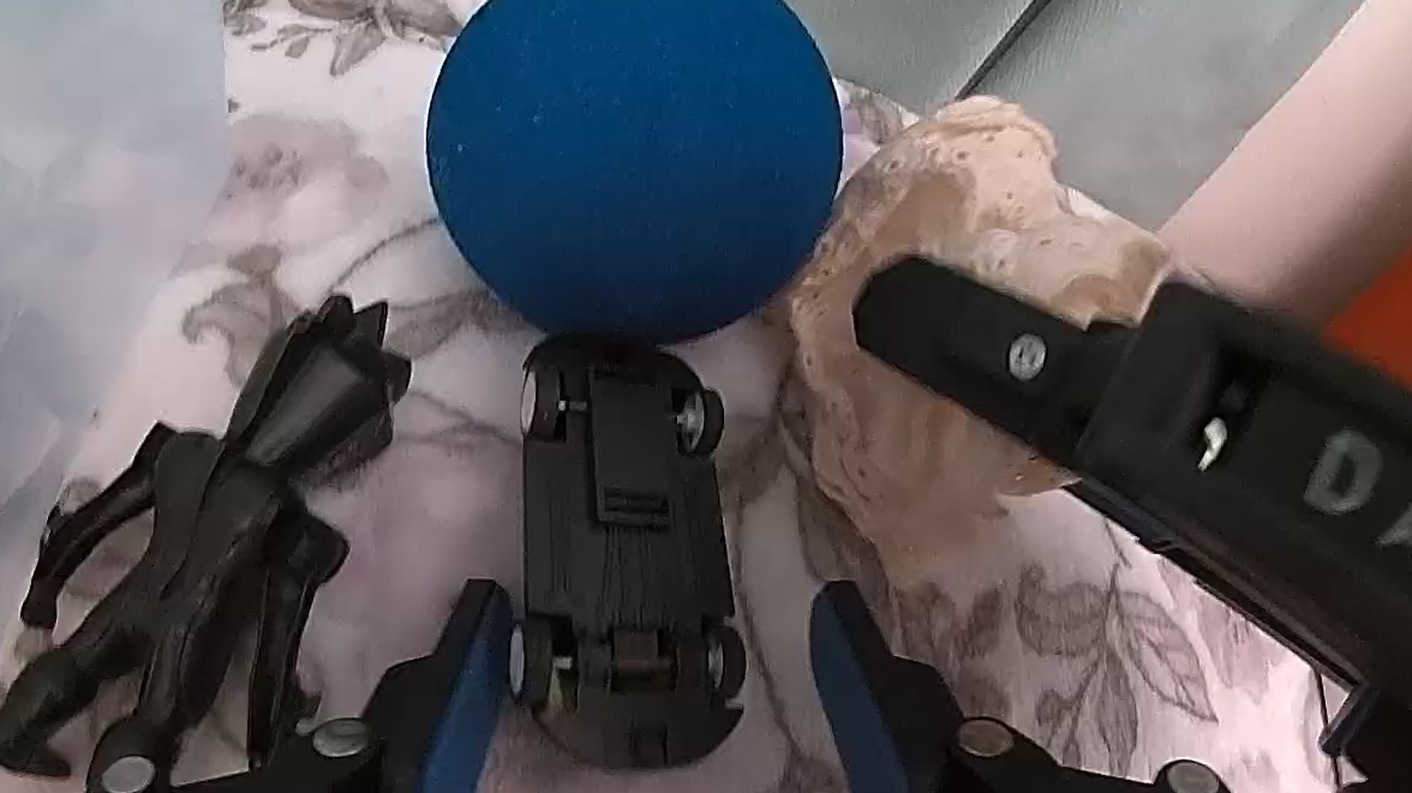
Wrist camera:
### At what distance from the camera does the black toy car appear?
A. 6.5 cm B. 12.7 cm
B

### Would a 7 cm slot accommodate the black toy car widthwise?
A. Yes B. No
A

